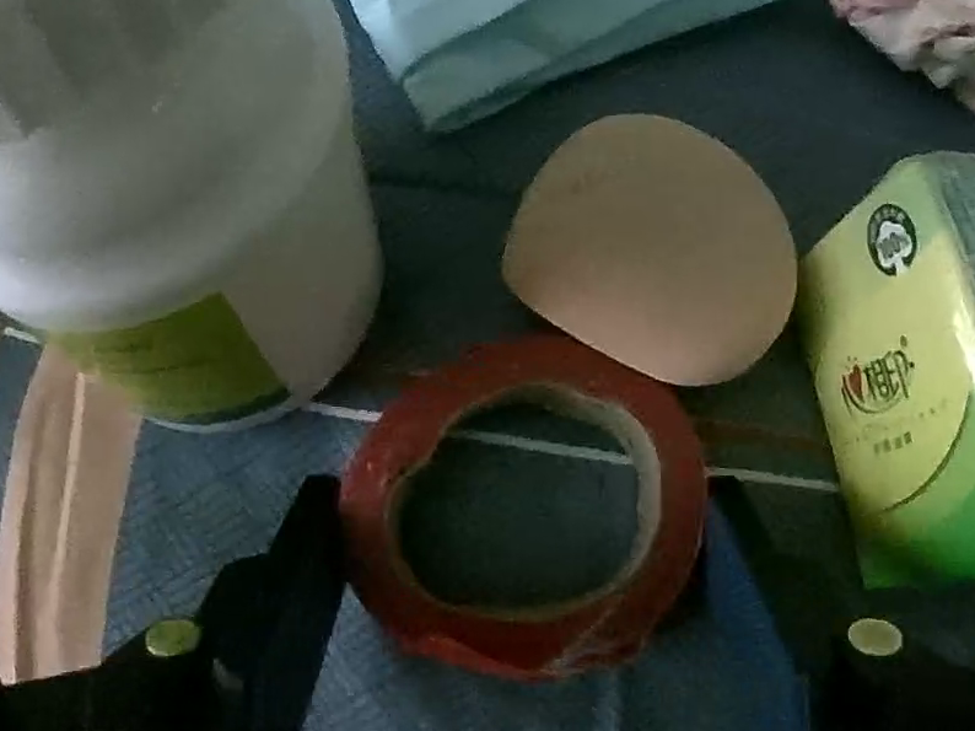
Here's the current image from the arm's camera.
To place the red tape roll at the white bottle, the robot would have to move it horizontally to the left in the image.
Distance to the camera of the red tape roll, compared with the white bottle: farther.
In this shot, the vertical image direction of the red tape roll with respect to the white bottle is down.
